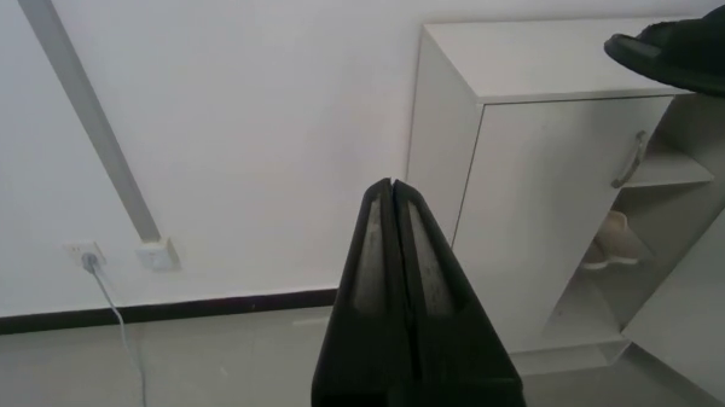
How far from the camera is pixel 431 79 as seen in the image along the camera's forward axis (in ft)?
2.039

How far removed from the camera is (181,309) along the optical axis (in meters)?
1.058

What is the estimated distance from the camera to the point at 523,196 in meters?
0.569

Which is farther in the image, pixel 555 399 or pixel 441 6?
pixel 555 399

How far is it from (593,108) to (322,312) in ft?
2.763

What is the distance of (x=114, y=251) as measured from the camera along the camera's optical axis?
2.966 feet

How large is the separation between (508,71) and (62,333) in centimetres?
123.9

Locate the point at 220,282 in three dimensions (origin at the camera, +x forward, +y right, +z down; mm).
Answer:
(1021, -369, 205)

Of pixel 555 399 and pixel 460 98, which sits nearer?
pixel 460 98

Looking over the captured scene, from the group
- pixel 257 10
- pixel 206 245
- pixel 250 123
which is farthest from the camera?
pixel 206 245

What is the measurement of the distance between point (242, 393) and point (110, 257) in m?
0.451

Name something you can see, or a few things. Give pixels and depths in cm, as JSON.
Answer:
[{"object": "white cabinet", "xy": [544, 60], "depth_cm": 53.3}]

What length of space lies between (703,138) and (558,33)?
36.3 cm

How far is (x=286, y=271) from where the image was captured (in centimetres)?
102.3

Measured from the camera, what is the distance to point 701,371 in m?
0.822

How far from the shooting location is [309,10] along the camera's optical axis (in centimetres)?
61.8

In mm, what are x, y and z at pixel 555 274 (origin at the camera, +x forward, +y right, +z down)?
(713, 350, 130)

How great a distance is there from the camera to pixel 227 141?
29.64 inches
